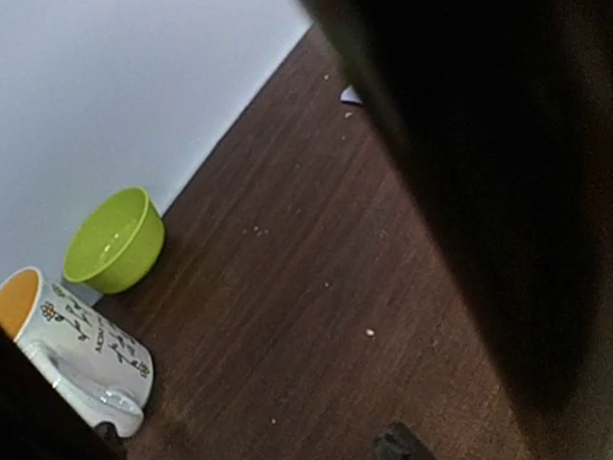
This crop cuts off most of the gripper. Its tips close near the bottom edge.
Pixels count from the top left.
[request] Give me the fingertip distance to the mug at (80,342). Measure in centimeters. Leave out the unit.
[reply] 23.6
